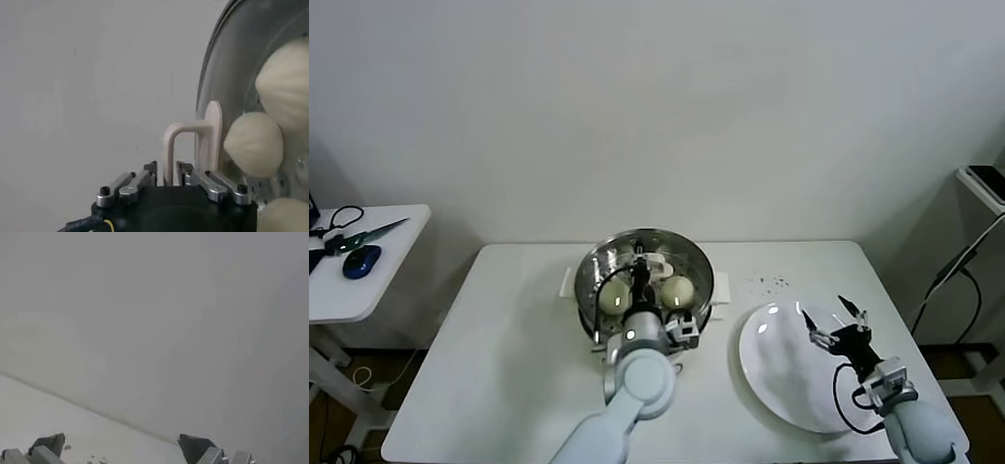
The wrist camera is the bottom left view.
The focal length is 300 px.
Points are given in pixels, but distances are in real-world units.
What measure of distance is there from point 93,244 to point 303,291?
340 mm

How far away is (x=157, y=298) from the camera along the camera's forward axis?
517 mm

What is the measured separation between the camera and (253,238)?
48.9 cm

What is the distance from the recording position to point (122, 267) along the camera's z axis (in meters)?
0.518

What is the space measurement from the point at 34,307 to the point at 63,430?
24.2 cm

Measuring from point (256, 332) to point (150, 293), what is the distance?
179 mm

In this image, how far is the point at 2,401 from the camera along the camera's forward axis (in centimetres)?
46.5

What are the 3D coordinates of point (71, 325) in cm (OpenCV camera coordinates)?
(-15.5, -4.1, 54.1)

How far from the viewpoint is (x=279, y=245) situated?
486 millimetres

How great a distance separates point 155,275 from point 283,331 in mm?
219

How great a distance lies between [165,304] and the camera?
51.6 centimetres

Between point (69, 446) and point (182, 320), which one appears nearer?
point (69, 446)

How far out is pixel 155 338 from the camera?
52.6 cm

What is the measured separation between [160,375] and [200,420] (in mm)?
105

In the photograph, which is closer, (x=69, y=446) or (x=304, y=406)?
(x=69, y=446)

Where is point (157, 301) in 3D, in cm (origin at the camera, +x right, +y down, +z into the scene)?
(0.2, -7.8, 51.7)

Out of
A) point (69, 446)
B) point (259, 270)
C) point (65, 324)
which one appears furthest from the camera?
point (65, 324)

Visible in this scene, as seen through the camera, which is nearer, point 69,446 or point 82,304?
point 69,446

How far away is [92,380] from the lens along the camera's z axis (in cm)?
55.0

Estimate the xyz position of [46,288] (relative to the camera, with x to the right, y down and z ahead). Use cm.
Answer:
(-20.0, -11.0, 53.8)

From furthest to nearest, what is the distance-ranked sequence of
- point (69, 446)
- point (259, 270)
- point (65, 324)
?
point (65, 324) → point (259, 270) → point (69, 446)

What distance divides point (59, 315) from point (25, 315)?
0.230 feet

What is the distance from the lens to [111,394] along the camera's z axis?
1.805 feet
